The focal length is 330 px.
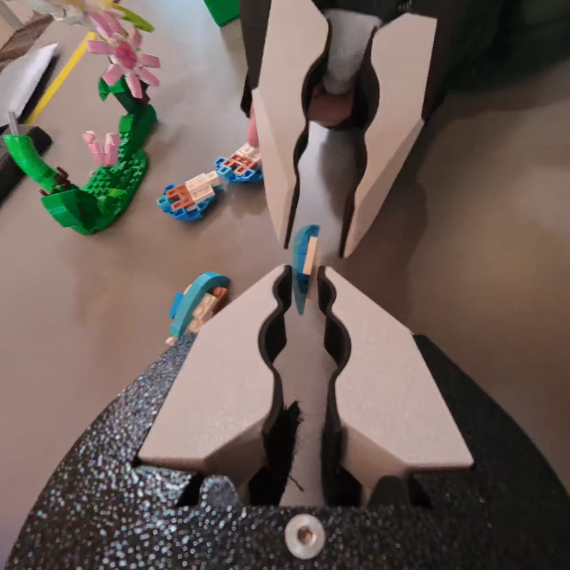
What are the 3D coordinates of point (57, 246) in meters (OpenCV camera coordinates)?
(-0.199, -0.032, 0.308)

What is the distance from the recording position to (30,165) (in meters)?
0.255

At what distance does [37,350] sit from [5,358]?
3.1 centimetres

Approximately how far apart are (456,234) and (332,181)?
0.089 meters

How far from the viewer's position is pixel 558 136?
0.596 ft

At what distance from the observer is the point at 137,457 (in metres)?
0.064

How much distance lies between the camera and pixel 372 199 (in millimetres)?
143

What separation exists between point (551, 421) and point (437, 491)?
10.6 centimetres

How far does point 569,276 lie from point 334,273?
11.4 cm

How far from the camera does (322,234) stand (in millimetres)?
209

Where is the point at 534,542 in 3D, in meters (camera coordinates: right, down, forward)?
(0.039, 0.041, 0.048)

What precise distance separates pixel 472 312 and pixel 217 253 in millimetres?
161

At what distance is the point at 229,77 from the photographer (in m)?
0.340

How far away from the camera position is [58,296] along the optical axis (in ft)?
0.901

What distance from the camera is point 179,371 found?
0.083 m

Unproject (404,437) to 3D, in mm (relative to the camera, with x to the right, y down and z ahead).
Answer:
(24, 31, 65)

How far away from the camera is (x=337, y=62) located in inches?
6.86
